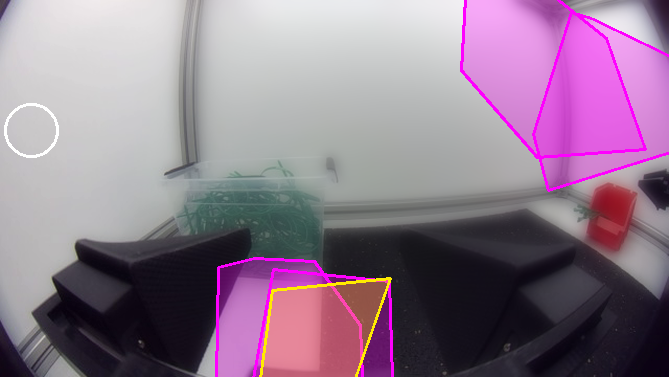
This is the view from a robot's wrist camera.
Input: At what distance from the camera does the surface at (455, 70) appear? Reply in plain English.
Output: It's roughly 56.2 centimeters from the lens.
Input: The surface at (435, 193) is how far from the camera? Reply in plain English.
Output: Close to 63.7 centimeters.
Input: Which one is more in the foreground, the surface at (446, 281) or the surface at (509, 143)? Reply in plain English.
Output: Should be the surface at (446, 281).
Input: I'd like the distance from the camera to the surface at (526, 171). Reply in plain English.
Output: Approximately 62.2 centimeters.
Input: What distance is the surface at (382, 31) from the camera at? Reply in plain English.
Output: Around 54.5 centimeters.
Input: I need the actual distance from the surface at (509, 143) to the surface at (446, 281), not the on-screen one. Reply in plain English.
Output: Straight line: 79.1 centimeters.
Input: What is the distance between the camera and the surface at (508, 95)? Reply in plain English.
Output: Approximately 57.1 centimeters.
